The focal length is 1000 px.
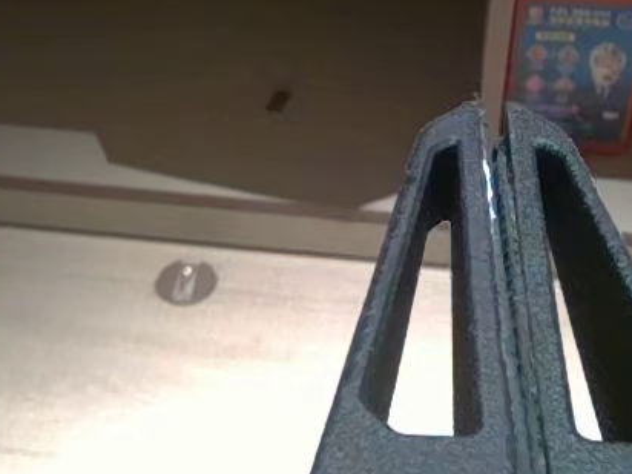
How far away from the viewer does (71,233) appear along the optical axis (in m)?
1.051

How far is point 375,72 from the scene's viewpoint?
1.100 m

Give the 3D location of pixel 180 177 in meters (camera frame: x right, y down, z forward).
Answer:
(-0.131, -0.061, 1.003)

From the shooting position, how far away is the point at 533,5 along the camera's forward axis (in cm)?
89.0

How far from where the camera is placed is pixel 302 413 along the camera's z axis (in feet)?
2.932

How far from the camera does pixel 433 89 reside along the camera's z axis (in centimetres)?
107.2

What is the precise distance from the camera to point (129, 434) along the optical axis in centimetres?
88.8

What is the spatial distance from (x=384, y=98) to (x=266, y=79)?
0.439 ft

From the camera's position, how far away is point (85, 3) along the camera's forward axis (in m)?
1.203

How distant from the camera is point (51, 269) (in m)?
1.019

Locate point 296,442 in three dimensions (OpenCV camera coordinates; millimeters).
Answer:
(-14, 174, 869)

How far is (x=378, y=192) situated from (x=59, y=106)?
1.187 ft

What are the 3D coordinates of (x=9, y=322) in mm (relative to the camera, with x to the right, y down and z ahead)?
(-285, 79, 975)

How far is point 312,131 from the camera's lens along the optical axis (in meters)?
1.039

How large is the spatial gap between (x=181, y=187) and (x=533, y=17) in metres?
0.376
